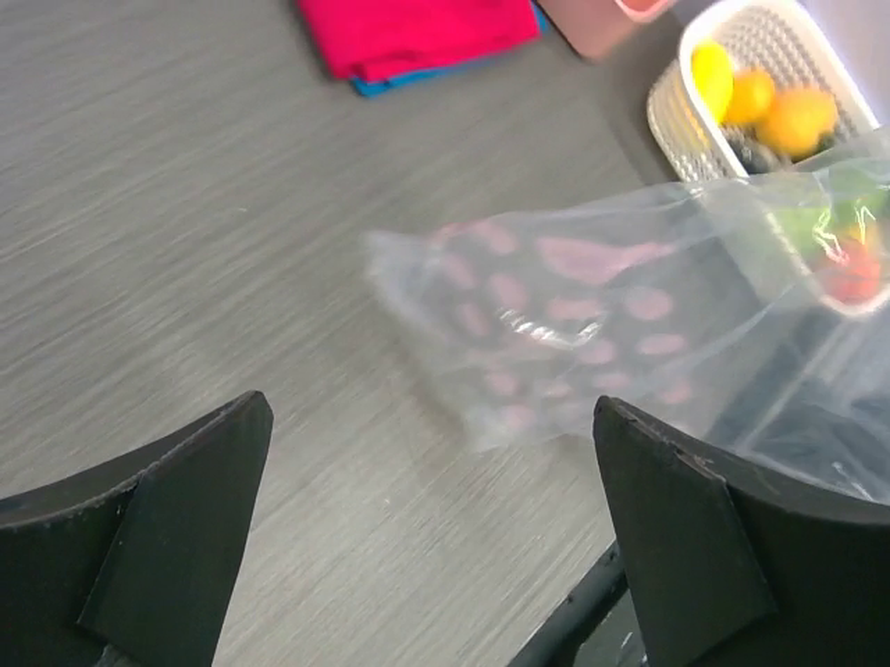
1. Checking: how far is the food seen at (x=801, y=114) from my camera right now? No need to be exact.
60 cm
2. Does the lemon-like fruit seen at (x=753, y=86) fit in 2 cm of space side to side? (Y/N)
N
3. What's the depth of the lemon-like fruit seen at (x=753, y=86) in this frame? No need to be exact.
60 cm
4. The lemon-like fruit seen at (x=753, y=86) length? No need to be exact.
6 cm
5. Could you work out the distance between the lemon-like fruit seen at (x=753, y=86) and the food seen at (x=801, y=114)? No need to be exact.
6 cm
